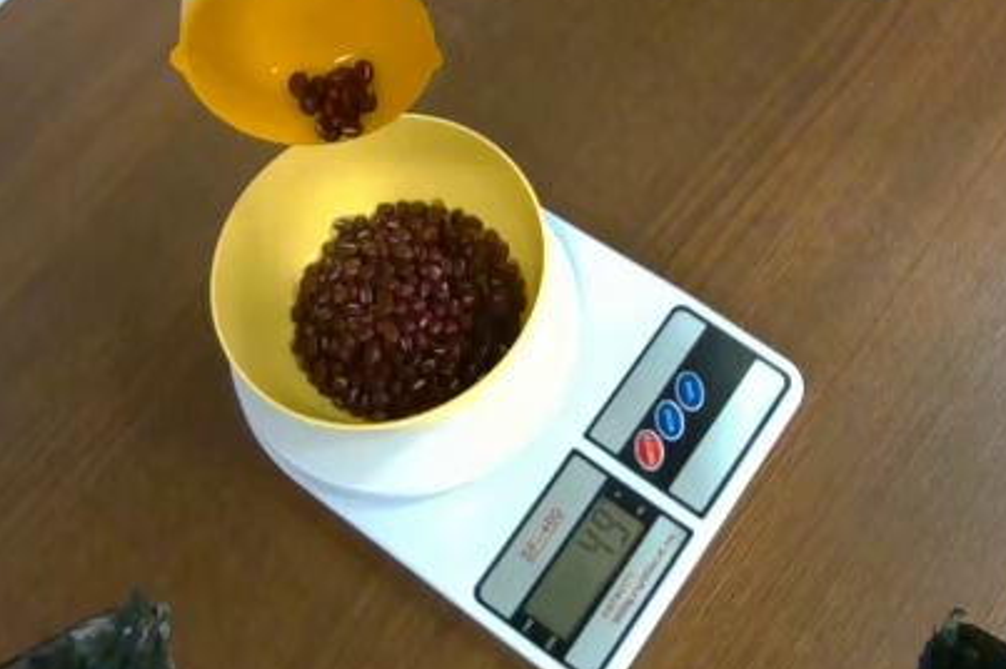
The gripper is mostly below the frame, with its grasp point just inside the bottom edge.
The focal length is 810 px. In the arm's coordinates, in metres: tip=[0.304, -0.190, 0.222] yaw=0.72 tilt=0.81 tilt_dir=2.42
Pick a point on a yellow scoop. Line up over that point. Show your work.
Yellow scoop: at (308, 23)
Going straight down, the gripper lands at: (628, 665)
Offset right in the image ≈ -0.071 m
Offset up in the image ≈ 0.151 m
Image right, in the arm's axes = (cos(yaw), sin(yaw)) = (cos(0.72), sin(0.72)) = (0.752, 0.659)
Image up, in the arm's axes = (-sin(yaw), cos(yaw)) = (-0.659, 0.752)
Move = offset right × image right + offset up × image up = -0.071 × (0.752, 0.659) + 0.151 × (-0.659, 0.752) = (-0.153, 0.067) m
New position = tip + move = (0.304, -0.190) + (-0.153, 0.067) = (0.151, -0.123) m
Length of the move = √((-0.153)² + 0.067²) = 0.167 m
Lined up before the move (within 0.02 m)? 0.167 ≥ 0.02, so no
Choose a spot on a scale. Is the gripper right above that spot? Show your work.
Scale: at (607, 273)
Going straight down, the gripper lands at: (628, 665)
Offset right in the image ≈ -0.006 m
Offset up in the image ≈ 0.154 m
Image right, in the arm's axes = (cos(yaw), sin(yaw)) = (cos(0.72), sin(0.72)) = (0.752, 0.659)
Image up, in the arm's axes = (-sin(yaw), cos(yaw)) = (-0.659, 0.752)
Move = offset right × image right + offset up × image up = -0.006 × (0.752, 0.659) + 0.154 × (-0.659, 0.752) = (-0.106, 0.112) m
New position = tip + move = (0.304, -0.190) + (-0.106, 0.112) = (0.198, -0.078) m
Length of the move = √((-0.106)² + 0.112²) = 0.154 m
Lined up (within 0.02 m)? 0.154 ≥ 0.02, so no
